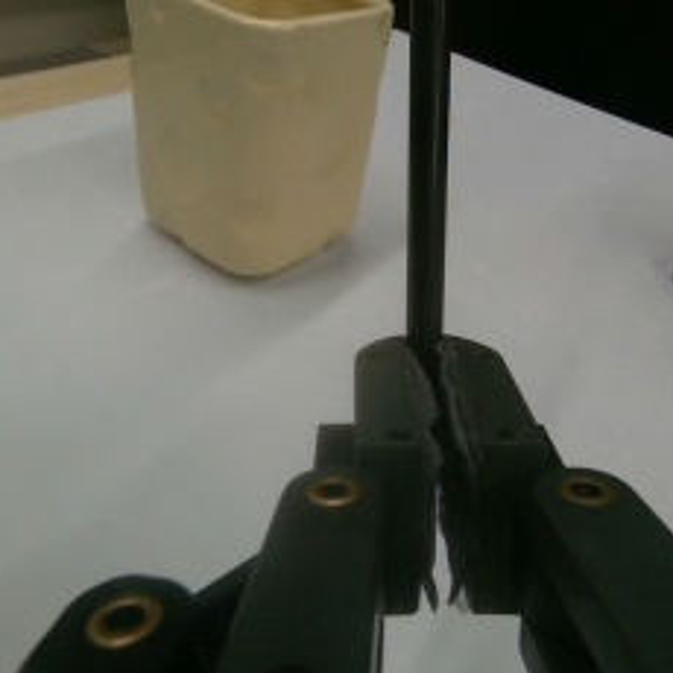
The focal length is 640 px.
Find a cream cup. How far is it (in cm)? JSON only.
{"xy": [258, 124], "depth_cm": 22.7}
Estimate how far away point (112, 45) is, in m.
1.522
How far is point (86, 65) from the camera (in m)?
0.479
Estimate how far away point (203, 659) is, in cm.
5.9
